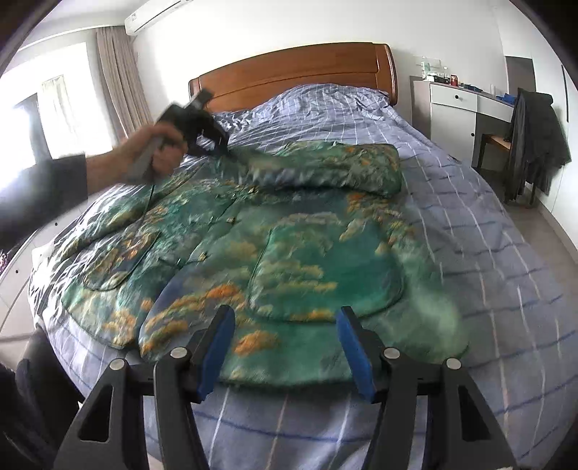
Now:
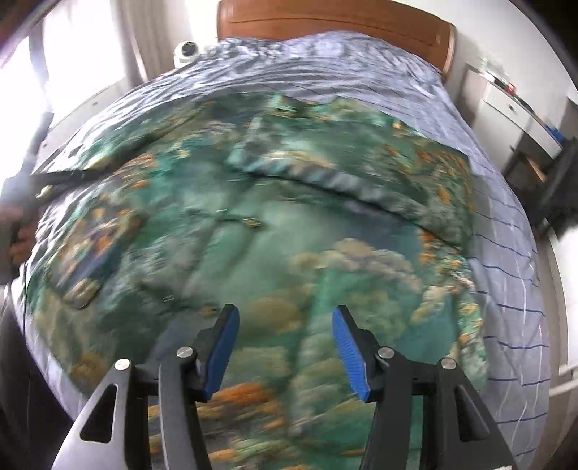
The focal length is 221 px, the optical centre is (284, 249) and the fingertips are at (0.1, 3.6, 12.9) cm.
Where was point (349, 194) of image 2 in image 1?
[292, 183]
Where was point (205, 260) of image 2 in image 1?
[203, 240]
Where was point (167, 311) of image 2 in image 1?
[177, 266]
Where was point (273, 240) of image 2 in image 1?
[244, 223]
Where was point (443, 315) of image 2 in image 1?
[368, 232]
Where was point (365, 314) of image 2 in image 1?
[301, 241]
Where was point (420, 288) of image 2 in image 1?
[345, 223]
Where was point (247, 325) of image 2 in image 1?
[226, 258]
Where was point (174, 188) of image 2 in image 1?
[179, 217]
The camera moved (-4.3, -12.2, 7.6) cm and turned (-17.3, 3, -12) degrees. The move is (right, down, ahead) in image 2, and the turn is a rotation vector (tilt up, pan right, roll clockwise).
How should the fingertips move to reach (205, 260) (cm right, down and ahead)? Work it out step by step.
Same point in image 1: (203, 240)
Lens distortion: small
With the camera's turn undone = (203, 240) rotated by (17.3, -3, 12) degrees = (194, 149)
Shift in y = 149 - 260 = -111 px
Pixels from centre = 149 - 249 = -100 px
Depth = (focal length · move down - pixels from centre · move ahead) / shift = (221 · (-12.2) - (-100) · 7.6) / (-111) = (-2696.2 - (-760)) / (-111) = -1936.2 / (-111) = 17.4 cm
Right of the camera ≈ -6.6 cm
Down from the camera ≈ 0.9 cm
Offset = (right, down, depth) - fingertips = (-6.6, 0.9, 17.4) - (0.1, 3.6, 12.9) = (-6.7, -2.7, 4.5) cm
Is that point where the fingertips would close? no
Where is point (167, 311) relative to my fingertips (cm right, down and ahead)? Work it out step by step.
Same point in image 1: (177, 266)
Lens distortion: large, but it mostly cancels out here
With the camera's turn undone = (177, 266) rotated by (17.3, -3, 12) degrees = (164, 172)
Shift in y = 172 - 311 = -139 px
Pixels from centre = 172 - 249 = -77 px
Depth = (focal length · move down - pixels from centre · move ahead) / shift = (221 · (-12.2) - (-77) · 7.6) / (-139) = (-2696.2 - (-585.2)) / (-139) = -2111 / (-139) = 15.2 cm
Right of the camera ≈ -9.3 cm
Down from the camera ≈ 4.9 cm
Offset = (right, down, depth) - fingertips = (-9.3, 4.9, 15.2) - (0.1, 3.6, 12.9) = (-9.4, 1.3, 2.3) cm
Is that point where the fingertips would close? no
